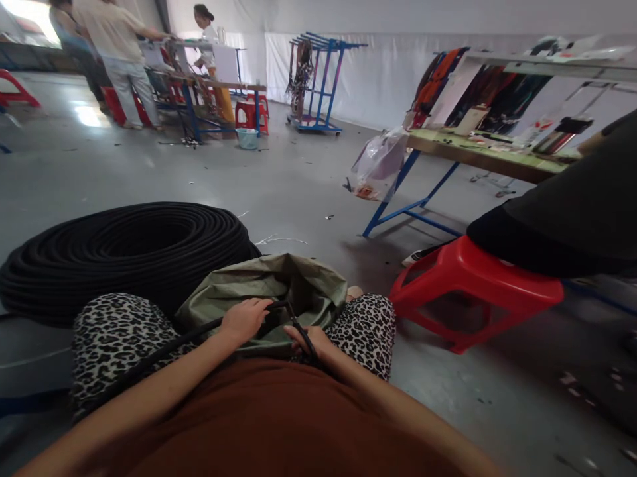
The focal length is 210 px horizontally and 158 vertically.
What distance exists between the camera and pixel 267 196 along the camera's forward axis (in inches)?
67.54

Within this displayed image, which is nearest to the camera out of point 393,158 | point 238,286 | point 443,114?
point 238,286

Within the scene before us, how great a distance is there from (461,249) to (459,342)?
497 millimetres

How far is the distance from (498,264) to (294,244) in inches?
36.37

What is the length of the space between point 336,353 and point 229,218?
80.6 centimetres

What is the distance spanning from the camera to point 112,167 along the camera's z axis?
5.954ft

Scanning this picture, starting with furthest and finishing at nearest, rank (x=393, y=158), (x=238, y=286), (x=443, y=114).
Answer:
(x=443, y=114)
(x=393, y=158)
(x=238, y=286)

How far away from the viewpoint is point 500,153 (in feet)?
2.704

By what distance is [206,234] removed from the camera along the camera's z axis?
0.806m

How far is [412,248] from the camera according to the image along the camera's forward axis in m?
1.438

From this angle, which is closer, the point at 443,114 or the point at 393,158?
the point at 393,158

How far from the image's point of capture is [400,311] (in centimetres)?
89.3

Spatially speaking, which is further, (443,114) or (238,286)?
(443,114)

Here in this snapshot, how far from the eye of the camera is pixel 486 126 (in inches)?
128.28

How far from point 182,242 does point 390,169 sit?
1.020m

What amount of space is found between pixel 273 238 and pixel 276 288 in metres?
0.554

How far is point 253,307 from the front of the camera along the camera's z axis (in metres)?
0.422

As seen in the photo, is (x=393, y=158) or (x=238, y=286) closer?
(x=238, y=286)

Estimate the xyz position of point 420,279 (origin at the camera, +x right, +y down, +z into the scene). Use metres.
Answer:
(0.387, 0.210, 0.817)

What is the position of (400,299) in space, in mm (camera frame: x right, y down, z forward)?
(340, 341, 900)

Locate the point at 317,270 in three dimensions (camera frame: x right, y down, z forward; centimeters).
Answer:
(-0.7, 15.5, 75.9)

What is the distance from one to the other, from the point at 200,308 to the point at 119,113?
358.9cm

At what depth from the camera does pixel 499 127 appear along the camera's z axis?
3.385m
